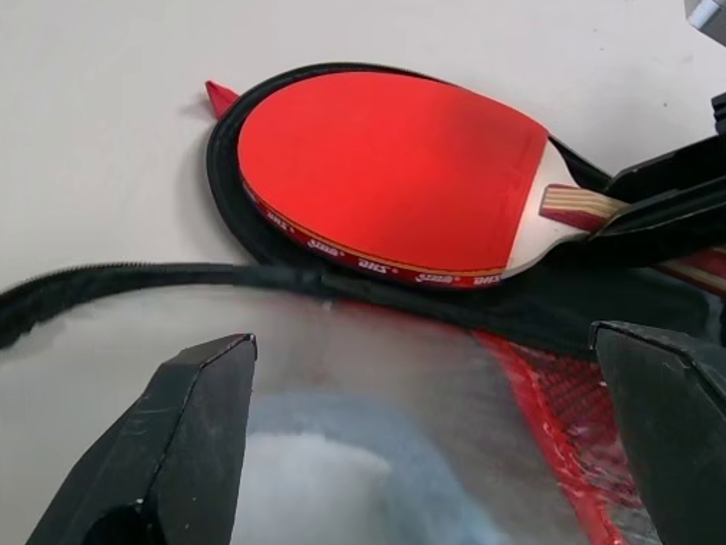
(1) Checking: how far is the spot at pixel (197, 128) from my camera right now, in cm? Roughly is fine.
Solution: approximately 28 centimetres
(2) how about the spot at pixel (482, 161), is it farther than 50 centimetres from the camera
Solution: no
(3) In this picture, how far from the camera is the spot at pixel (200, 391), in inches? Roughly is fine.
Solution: approximately 3 inches
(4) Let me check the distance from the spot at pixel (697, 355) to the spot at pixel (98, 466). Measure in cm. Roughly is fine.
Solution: approximately 8 centimetres
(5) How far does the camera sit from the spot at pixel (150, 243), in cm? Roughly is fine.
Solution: approximately 23 centimetres
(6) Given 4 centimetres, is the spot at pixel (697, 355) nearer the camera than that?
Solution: no
